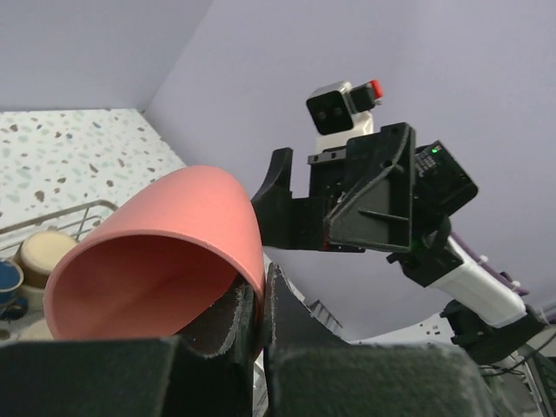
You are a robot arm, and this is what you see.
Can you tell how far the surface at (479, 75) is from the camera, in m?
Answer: About 0.651 m.
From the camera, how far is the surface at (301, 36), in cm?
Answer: About 76.6 cm.
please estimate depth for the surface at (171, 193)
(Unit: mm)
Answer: About 134 mm.
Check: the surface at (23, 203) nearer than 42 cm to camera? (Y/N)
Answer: N.
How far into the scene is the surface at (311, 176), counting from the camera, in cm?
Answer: About 34.0 cm.
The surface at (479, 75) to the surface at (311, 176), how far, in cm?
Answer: About 52.4 cm.
